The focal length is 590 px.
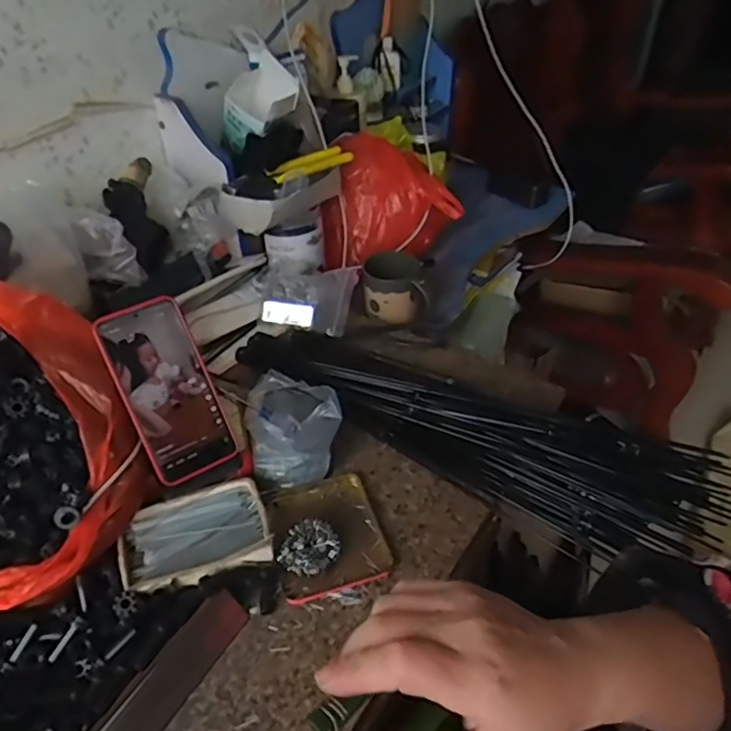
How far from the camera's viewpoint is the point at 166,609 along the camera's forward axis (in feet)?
1.621

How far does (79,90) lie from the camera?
770 mm

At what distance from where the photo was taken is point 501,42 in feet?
7.195

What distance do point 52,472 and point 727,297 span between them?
125.0cm

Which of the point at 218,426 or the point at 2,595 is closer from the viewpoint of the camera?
the point at 2,595

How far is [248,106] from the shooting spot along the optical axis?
96.5 cm

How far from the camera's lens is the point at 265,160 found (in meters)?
0.924

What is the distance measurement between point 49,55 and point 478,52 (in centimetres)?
80.8

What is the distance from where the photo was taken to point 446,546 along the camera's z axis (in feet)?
1.820

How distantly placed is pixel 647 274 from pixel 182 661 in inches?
50.00

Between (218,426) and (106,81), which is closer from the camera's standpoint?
(218,426)

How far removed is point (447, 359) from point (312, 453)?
0.244 metres

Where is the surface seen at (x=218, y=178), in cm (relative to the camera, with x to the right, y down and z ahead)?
(-21.9, -27.9, 88.1)

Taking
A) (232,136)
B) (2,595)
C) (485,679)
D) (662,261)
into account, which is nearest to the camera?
(485,679)

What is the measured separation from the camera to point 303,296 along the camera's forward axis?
0.819 metres

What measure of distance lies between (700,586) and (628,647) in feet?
0.235

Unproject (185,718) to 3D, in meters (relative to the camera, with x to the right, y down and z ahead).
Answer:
(-0.136, 0.267, 0.447)

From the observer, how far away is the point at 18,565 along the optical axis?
452 mm

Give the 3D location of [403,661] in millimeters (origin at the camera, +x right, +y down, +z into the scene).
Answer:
(16, 121, 242)

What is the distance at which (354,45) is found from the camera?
3.804ft

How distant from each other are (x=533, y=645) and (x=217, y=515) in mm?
357

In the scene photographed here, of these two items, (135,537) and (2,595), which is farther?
(135,537)

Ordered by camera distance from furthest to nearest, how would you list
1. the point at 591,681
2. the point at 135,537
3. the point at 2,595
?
the point at 135,537, the point at 2,595, the point at 591,681
